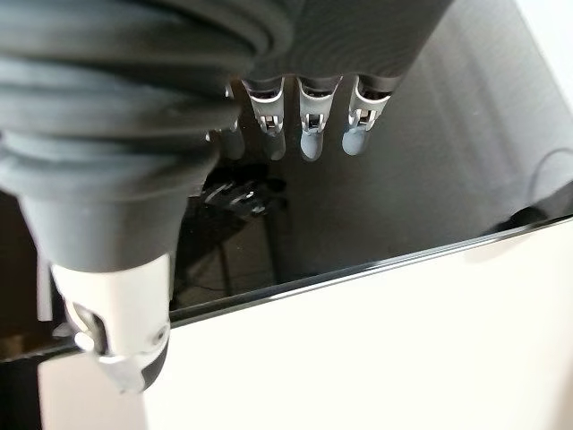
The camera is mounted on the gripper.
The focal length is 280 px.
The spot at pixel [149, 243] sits 61 mm from the camera.
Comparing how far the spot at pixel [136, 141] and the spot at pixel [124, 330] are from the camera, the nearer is the spot at pixel [136, 141].
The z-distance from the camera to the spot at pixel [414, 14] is 62 mm.
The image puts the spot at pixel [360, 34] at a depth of 65 mm.
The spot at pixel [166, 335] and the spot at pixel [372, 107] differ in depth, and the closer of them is the spot at pixel [166, 335].
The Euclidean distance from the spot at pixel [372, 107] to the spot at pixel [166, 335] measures 130 mm.
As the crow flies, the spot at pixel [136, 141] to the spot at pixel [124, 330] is 46 mm.
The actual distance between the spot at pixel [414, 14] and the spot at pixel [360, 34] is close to 11 mm.
